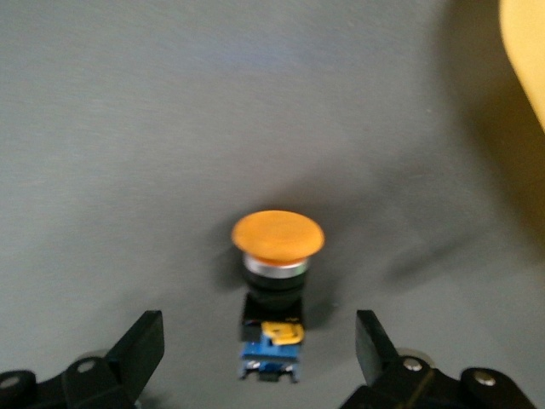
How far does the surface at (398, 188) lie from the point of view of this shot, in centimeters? approx. 15.6 centimeters
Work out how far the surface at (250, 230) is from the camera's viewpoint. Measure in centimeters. approx. 14.5 centimeters
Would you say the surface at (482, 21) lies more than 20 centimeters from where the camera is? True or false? false
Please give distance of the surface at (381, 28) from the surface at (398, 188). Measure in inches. approx. 2.7 inches
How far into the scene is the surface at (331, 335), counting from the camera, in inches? approx. 7.5 inches
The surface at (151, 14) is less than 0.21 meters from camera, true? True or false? true
